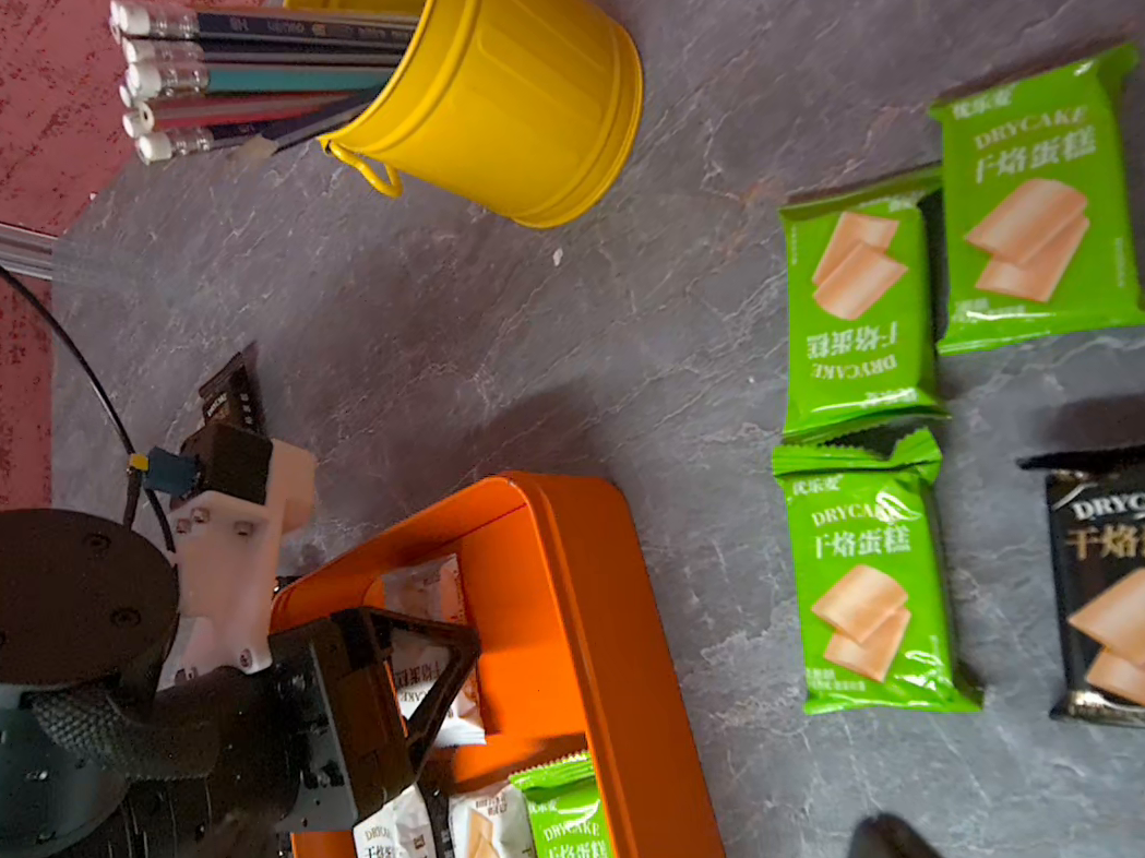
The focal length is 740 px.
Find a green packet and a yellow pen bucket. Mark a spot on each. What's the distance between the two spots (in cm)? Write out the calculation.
Green packet: at (1033, 149), depth ≈ 20.9 cm
Yellow pen bucket: at (509, 108), depth ≈ 26.8 cm
Offset in the image plane ≈ 15.7 cm
Depth offset = 26.8 − 20.9 = 5.9 cm
Total distance = √(offset in the image plane² + depth offset²) = √(15.7² + 5.9²) = 16.8 cm
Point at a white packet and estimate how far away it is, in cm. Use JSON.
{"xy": [493, 835], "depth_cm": 30.9}
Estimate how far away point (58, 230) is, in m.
0.812
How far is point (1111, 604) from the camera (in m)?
0.190
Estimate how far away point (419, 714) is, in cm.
30.1
